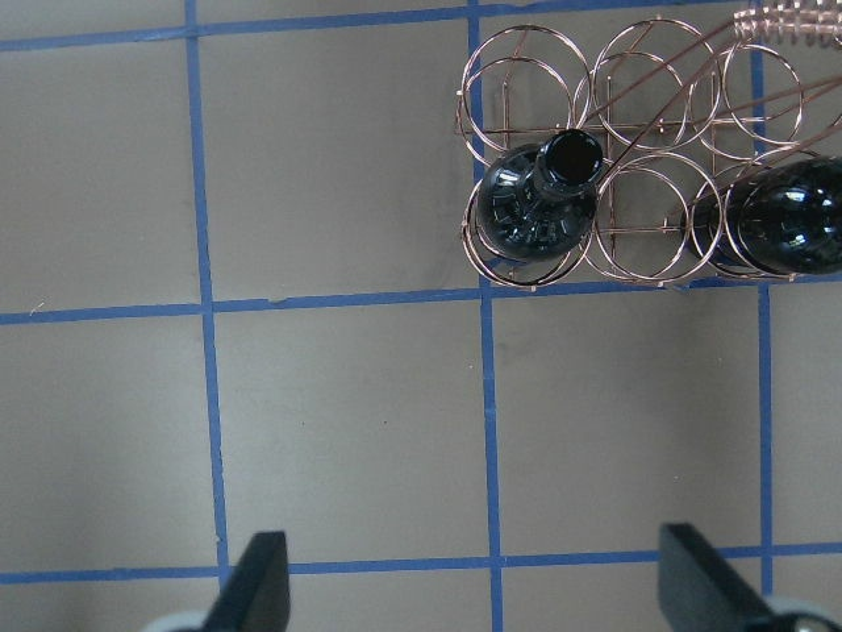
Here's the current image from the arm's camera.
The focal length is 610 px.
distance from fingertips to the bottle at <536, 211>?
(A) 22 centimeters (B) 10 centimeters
(A) 22 centimeters
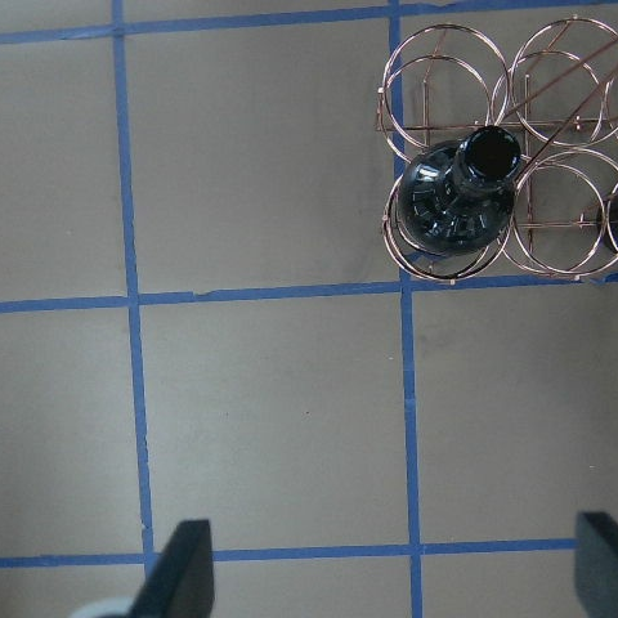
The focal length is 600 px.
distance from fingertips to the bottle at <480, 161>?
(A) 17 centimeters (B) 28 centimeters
(A) 17 centimeters
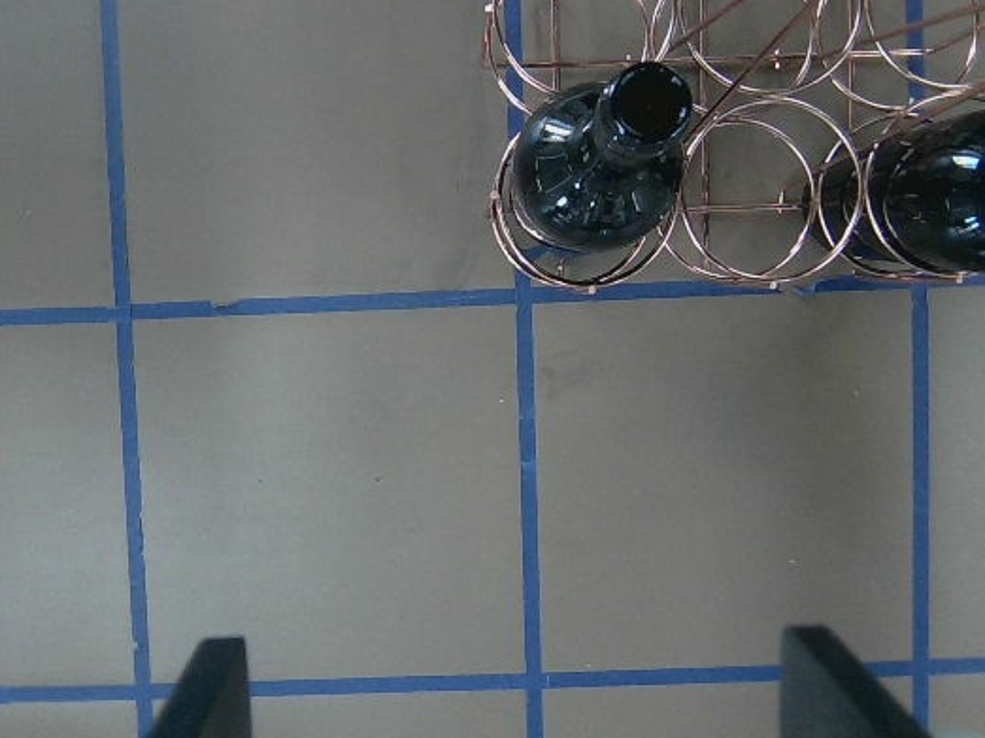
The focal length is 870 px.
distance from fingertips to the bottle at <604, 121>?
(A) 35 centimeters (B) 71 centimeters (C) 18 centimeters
(C) 18 centimeters
